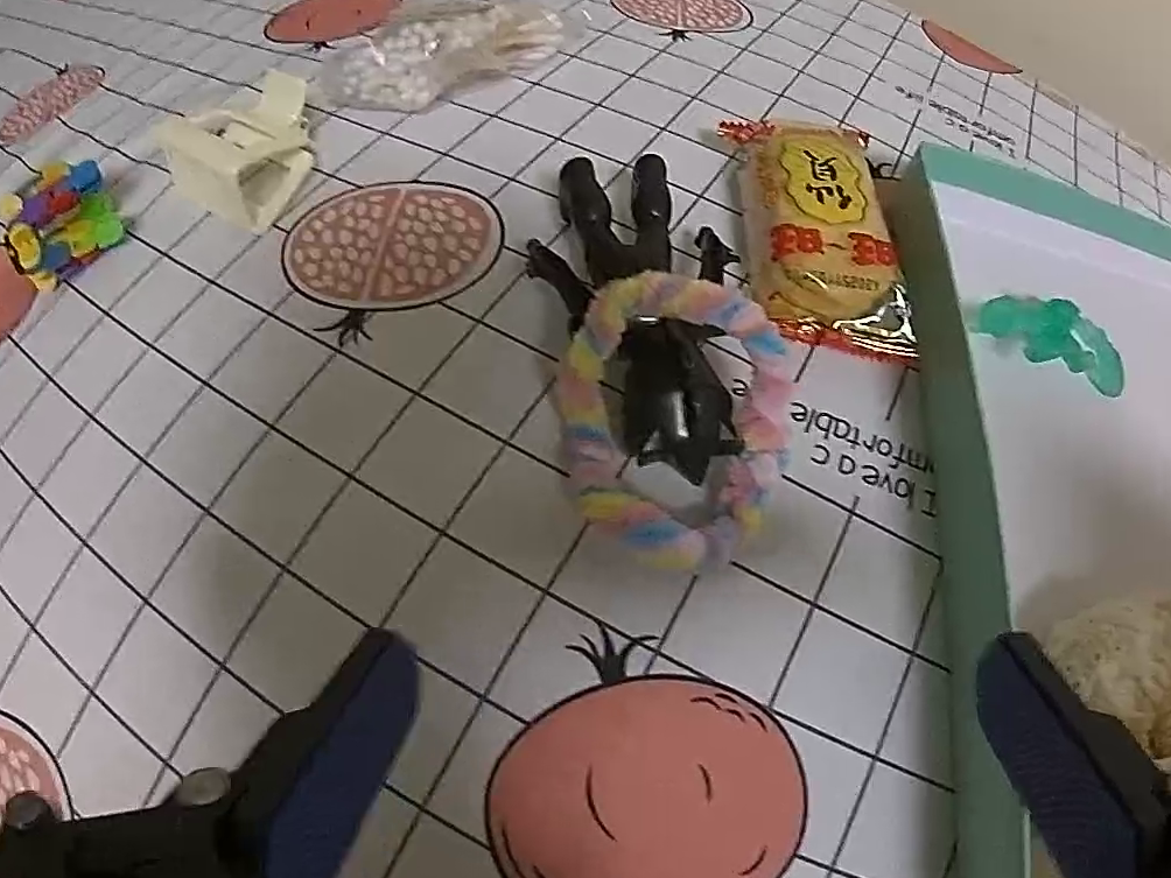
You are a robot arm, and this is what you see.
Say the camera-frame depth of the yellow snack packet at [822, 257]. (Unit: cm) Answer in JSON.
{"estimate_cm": 20.1}
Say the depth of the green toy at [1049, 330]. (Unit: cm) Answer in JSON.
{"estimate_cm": 21.8}
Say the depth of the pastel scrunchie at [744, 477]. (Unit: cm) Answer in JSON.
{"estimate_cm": 17.0}
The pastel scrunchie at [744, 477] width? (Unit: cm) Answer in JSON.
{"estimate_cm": 5.5}
